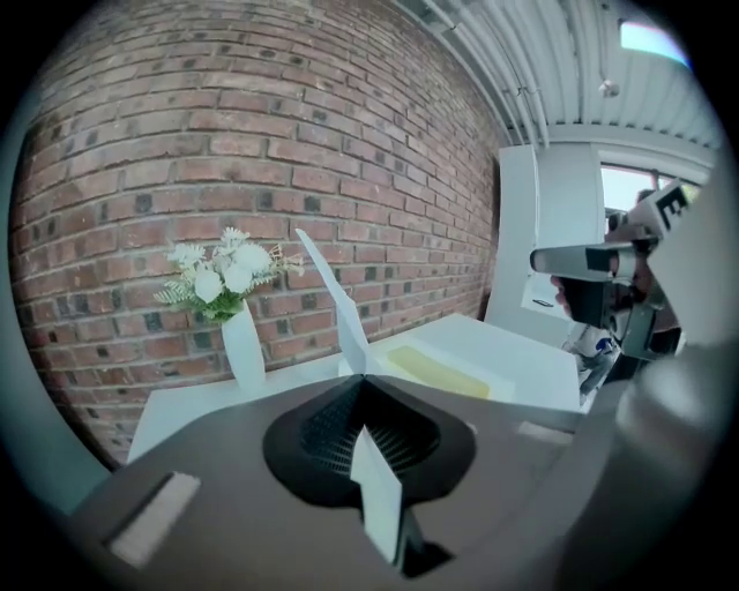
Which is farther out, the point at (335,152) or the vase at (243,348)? The point at (335,152).
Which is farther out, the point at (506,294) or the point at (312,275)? The point at (506,294).
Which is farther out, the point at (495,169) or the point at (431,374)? The point at (495,169).
